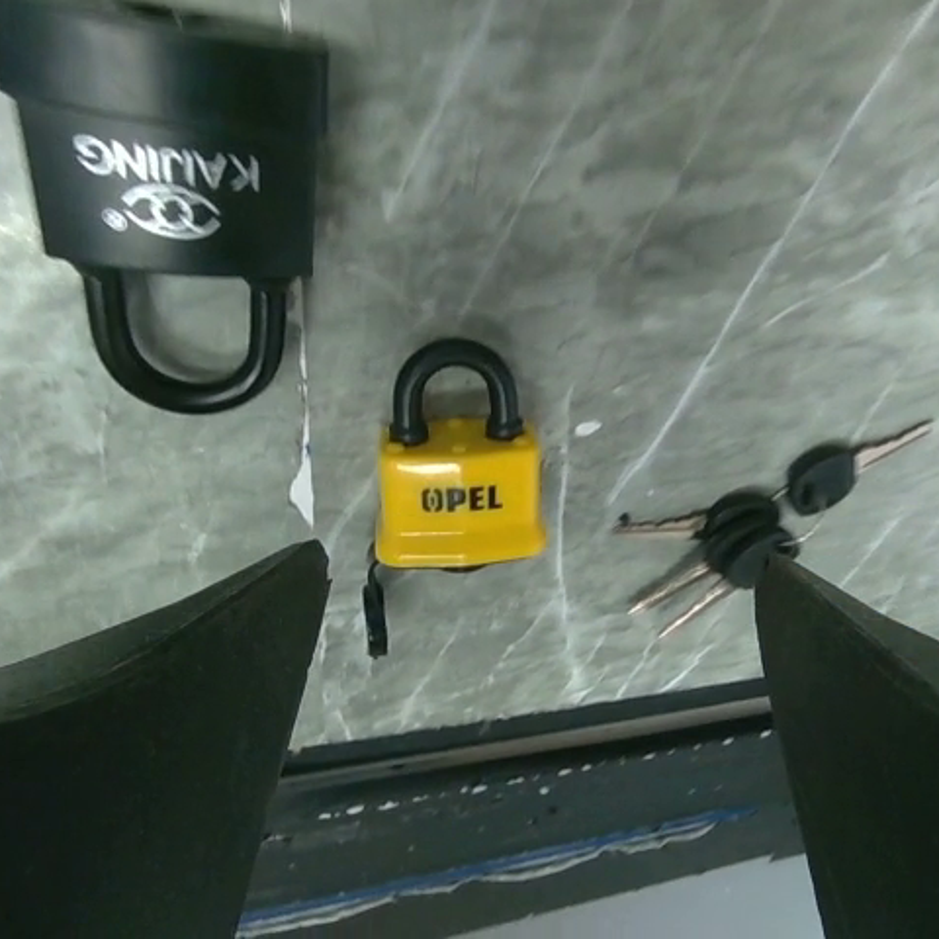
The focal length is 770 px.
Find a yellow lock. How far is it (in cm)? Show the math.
Pixel: (458, 478)
Edges: (460, 339), (460, 566)
Apparent size = 566 - 339 = 227 px
Physical size ≈ 6.3 cm
Distance from the camera = focal length · physical size / apparent size = 770 · 6.3 / 227 = 21.4 cm
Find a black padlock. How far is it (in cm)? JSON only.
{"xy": [171, 126], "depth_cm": 14.2}
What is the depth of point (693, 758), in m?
0.365
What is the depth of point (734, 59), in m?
0.194
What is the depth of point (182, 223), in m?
0.153
